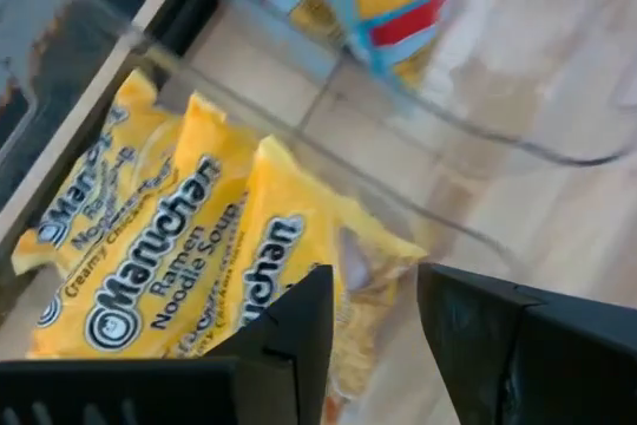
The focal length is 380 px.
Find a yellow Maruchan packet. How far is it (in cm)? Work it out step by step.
Position in the image: (132, 294)
Opposite edges: (115, 227), (209, 291)
Size in pixels = sqrt((209 - 115)^2 + (291 - 227)^2) = 114 px
Real size: about 5.2 cm
Depth = focal length * real size / size in pixels = 380 * 5.2 / 114 = 17.3 cm
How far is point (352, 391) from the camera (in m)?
0.215
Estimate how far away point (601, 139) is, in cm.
25.7
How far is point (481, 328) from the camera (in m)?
0.069
